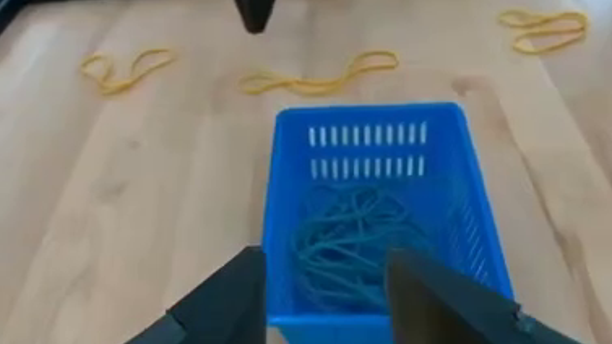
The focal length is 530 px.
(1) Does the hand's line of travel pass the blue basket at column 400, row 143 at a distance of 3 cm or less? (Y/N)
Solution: N
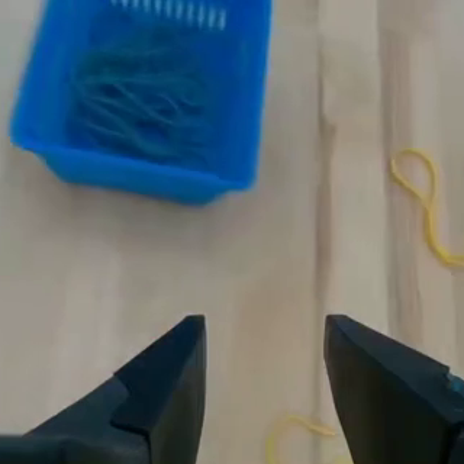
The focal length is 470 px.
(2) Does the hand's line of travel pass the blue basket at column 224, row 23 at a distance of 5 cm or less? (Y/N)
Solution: N
